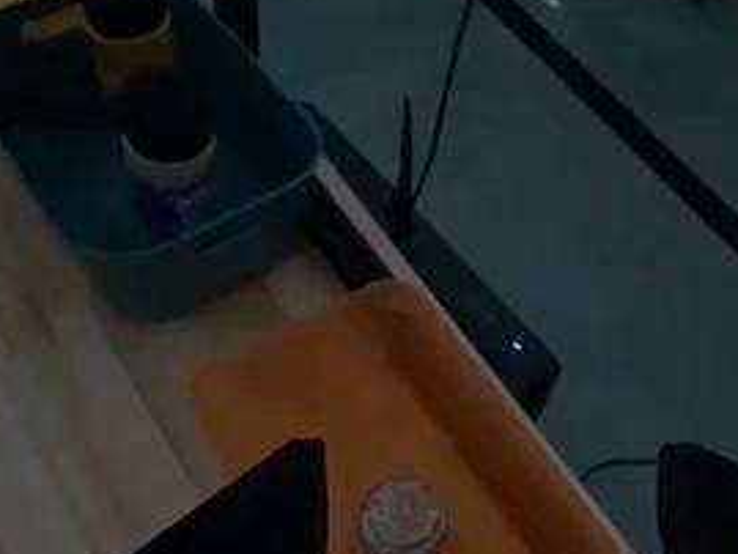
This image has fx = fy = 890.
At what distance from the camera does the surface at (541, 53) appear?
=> 212.0 centimeters from the camera.
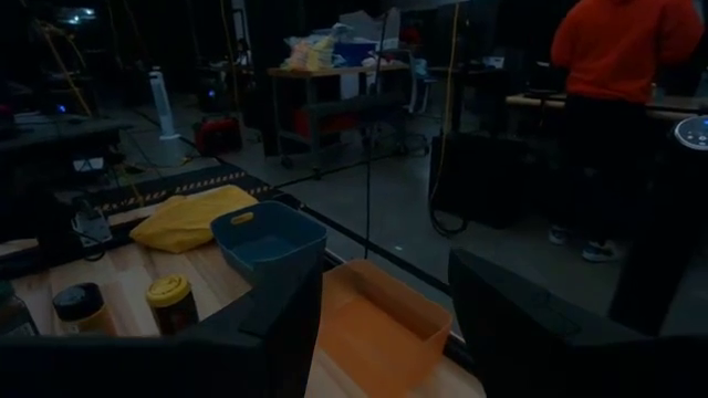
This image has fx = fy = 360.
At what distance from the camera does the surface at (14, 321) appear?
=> 44.2 centimeters from the camera.
